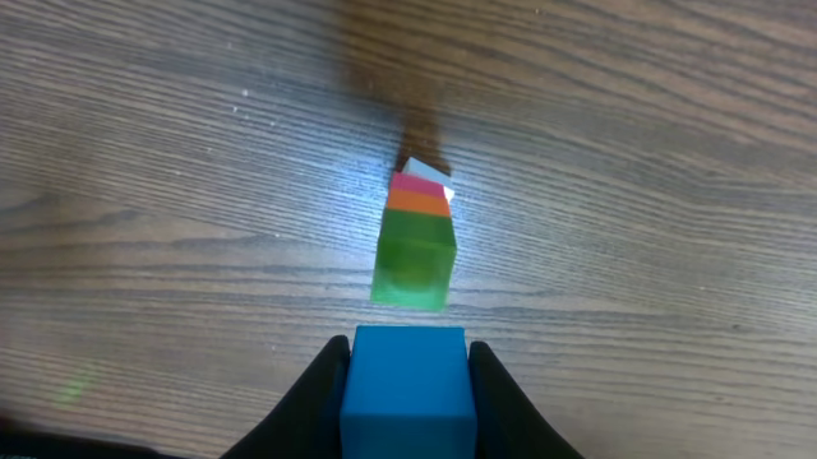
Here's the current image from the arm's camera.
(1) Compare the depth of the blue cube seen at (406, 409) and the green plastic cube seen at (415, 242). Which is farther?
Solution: Probably the green plastic cube.
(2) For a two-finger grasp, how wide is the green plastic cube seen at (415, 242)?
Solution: Something like 0.025m.
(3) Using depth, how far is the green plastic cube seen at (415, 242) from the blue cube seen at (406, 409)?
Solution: Around 0.071m.
